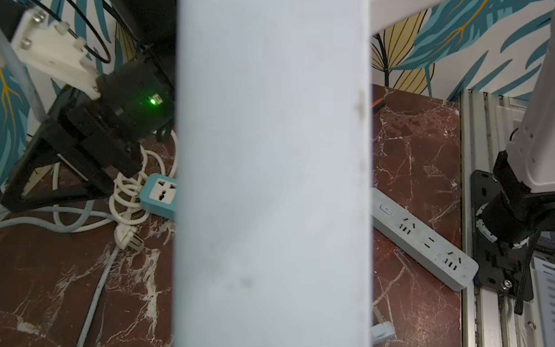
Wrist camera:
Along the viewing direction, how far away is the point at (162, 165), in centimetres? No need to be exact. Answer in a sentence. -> It's 54 cm away.
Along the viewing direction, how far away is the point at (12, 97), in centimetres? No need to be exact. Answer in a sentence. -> It's 48 cm away.
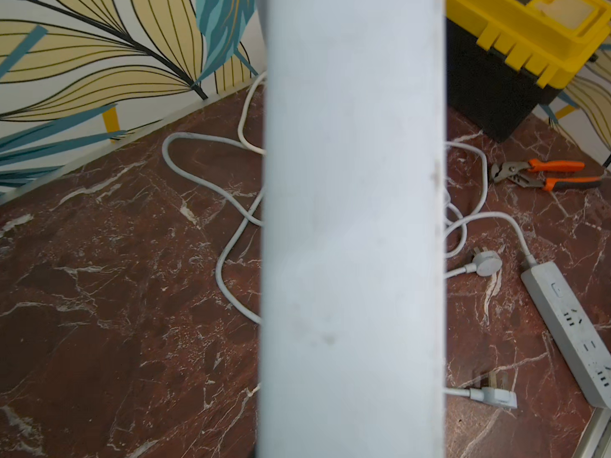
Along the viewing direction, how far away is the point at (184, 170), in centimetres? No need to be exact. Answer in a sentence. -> It's 46 cm away.
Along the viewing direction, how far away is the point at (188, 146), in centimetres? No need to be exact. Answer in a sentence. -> It's 48 cm away.
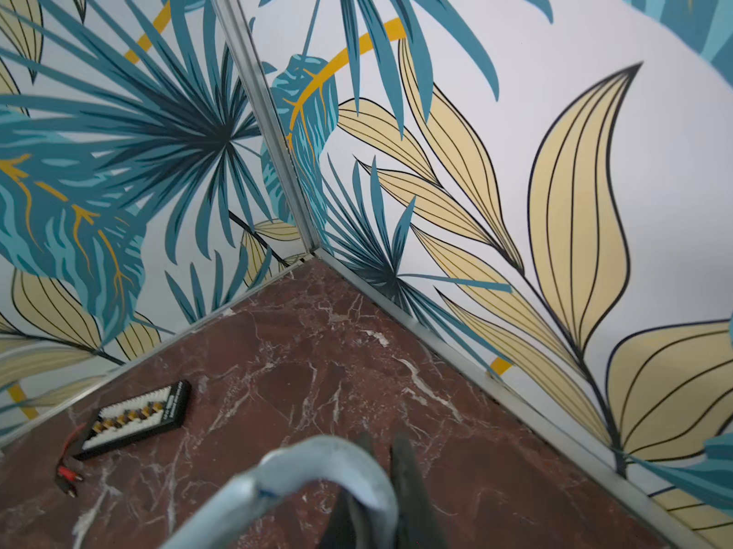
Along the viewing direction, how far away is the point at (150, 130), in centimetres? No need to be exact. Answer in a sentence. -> It's 53 cm away.
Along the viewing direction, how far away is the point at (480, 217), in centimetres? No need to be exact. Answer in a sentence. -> It's 32 cm away.
